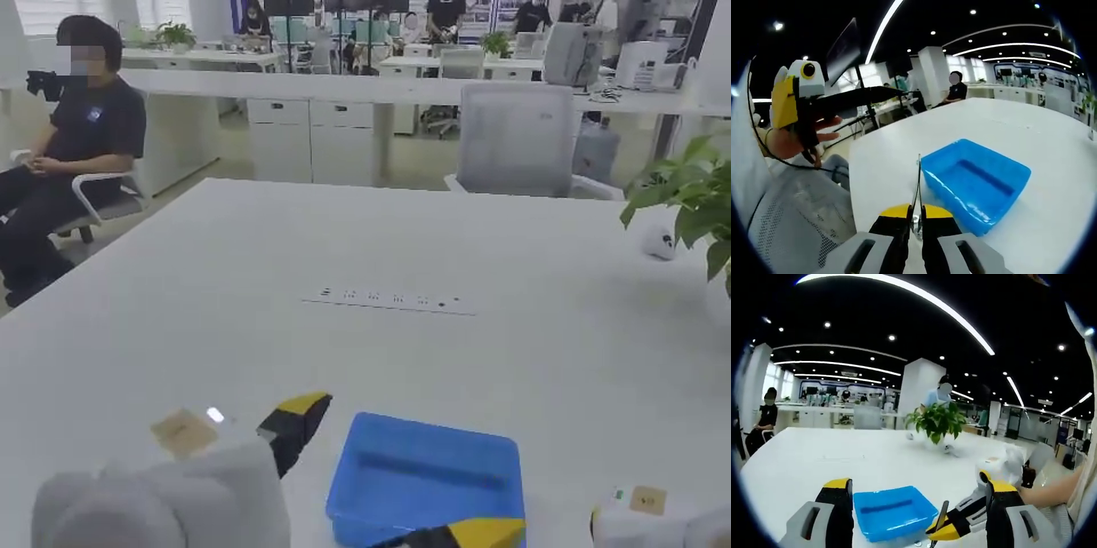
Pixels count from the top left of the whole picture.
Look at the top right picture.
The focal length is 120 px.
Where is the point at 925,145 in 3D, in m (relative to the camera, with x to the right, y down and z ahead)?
(0.030, -0.001, 0.380)

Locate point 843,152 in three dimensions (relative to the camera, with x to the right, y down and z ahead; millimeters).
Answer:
(-1794, 161, 2656)

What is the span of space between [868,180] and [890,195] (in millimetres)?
95

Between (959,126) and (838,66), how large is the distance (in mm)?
945

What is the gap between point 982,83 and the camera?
3930mm

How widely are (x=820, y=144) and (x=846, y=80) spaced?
2324mm

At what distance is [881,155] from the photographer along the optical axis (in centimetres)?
39.0

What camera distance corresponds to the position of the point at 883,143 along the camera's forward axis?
1.597 ft

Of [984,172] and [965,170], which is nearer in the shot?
[984,172]

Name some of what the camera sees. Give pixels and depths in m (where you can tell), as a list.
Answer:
- white desk (1051, 137)
- tweezers (918, 182)
- container (977, 180): 0.201 m

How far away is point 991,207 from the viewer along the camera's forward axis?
14.0 cm

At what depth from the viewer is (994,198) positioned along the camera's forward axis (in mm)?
153

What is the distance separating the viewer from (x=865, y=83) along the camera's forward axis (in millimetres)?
3431

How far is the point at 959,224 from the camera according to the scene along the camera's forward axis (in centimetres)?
14.0

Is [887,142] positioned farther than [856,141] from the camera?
No

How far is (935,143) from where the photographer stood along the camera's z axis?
1.232 feet

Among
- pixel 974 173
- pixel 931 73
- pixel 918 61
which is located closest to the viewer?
pixel 974 173

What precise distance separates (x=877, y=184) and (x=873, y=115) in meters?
0.757
